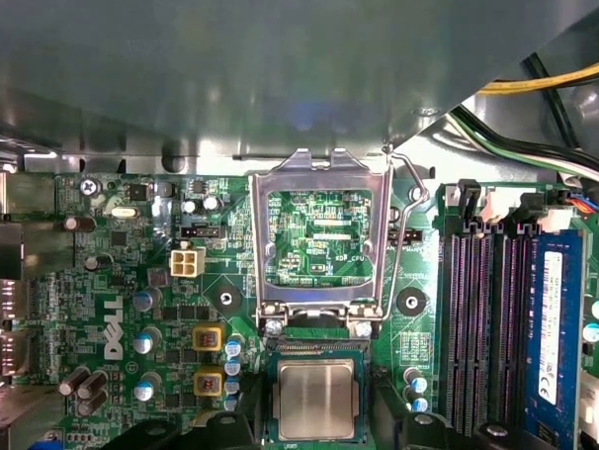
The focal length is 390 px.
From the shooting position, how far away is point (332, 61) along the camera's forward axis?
6.4 centimetres

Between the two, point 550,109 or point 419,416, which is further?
point 550,109

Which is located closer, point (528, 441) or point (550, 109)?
point (528, 441)

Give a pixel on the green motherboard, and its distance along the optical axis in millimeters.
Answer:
(128, 319), 157 millimeters

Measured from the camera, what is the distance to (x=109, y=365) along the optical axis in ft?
0.517

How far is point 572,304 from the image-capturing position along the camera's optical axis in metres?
0.129

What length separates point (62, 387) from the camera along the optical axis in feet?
0.477

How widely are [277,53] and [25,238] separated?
0.377ft

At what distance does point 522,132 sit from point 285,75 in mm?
138

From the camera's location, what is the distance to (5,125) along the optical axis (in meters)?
0.113

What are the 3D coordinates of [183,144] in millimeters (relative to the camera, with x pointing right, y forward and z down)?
(-41, 139, -28)

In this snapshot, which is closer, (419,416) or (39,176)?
(419,416)

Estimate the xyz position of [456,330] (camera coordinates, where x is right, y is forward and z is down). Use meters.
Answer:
(0.063, 0.155, 0.042)

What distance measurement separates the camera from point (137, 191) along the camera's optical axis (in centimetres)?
15.7

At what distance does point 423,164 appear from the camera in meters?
0.166

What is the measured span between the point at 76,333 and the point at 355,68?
0.153 meters

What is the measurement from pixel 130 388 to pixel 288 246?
3.44 inches

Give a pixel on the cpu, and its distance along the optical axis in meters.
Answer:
(318, 399), 0.151 meters

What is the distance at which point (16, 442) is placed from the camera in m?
0.131
